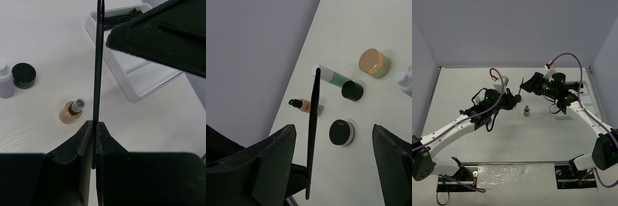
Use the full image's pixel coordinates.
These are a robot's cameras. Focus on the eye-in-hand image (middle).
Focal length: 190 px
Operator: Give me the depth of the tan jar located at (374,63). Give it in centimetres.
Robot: 41.0cm.
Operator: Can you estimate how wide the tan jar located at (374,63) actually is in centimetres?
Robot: 7.0cm.
